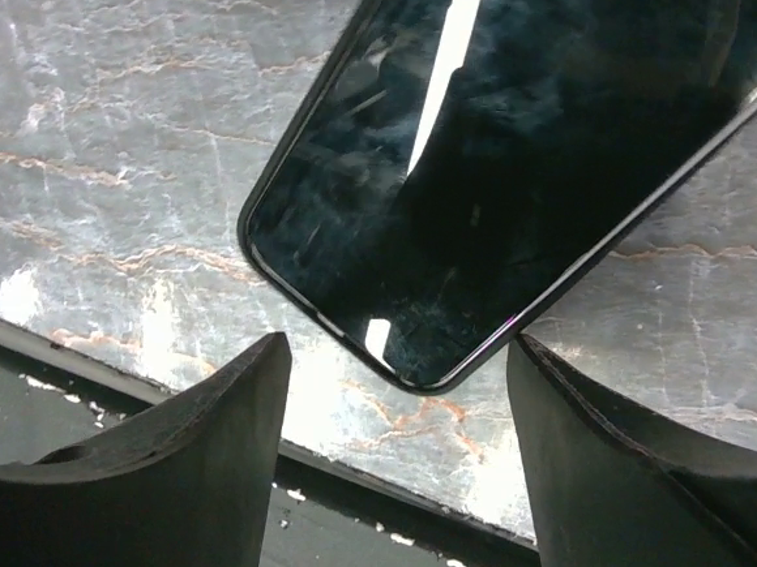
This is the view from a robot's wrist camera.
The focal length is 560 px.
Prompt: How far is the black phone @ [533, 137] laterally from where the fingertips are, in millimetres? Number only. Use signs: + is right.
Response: 31

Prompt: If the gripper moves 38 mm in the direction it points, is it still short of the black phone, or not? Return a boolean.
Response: false

